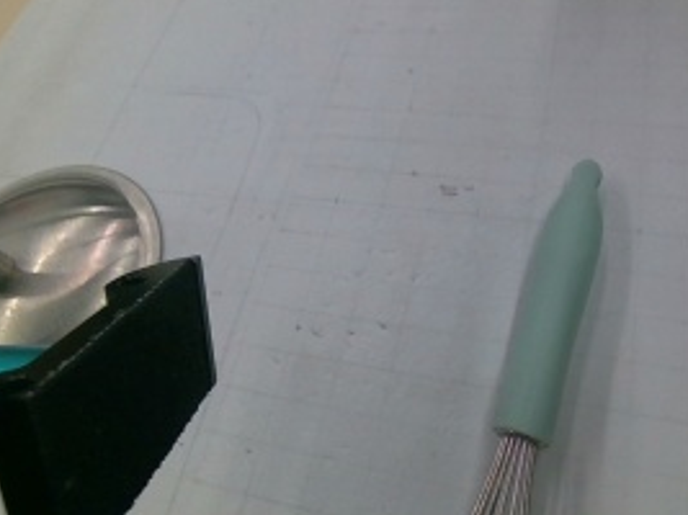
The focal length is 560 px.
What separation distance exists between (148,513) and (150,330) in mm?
194

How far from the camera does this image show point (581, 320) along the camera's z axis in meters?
0.21

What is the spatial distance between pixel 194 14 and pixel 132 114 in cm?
8.6

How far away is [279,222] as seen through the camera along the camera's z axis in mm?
288

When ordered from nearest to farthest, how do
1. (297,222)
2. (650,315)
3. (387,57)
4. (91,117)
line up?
(650,315)
(297,222)
(387,57)
(91,117)

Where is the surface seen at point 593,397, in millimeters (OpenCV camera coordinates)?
(98, 55, 208)

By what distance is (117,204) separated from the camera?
0.32 metres

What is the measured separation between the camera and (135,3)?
40.5cm

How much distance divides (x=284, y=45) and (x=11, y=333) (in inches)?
8.41

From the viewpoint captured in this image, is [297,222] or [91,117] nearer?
[297,222]

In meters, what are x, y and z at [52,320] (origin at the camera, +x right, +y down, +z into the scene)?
(-0.139, 0.030, 0.293)

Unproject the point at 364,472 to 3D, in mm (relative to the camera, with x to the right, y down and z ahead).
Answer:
(9, 85, 222)

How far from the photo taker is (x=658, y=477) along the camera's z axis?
0.19 m

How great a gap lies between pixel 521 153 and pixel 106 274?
0.705 feet

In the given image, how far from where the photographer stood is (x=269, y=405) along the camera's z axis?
246 mm

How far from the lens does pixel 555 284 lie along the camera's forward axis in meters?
0.21

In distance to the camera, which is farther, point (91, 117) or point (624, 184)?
point (91, 117)

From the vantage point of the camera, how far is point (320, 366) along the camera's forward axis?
9.73 inches

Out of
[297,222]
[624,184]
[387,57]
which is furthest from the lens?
[387,57]

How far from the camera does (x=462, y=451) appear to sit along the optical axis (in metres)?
0.21

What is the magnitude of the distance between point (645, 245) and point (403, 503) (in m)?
0.15

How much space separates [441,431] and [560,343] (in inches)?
2.32

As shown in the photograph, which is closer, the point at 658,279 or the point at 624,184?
the point at 658,279
